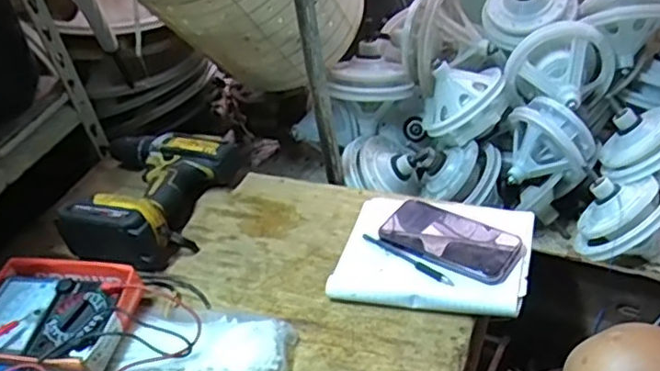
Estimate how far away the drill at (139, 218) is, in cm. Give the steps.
Endpoints: (54, 223), (245, 152)
Real size ≈ 26.5 cm
Apparent size = √((245 - 54)² + (223 - 152)²) = 204 px
Focal length ≈ 630 px
Depth = focal length · real size / apparent size = 630 · 26.5 / 204 = 81.8 cm
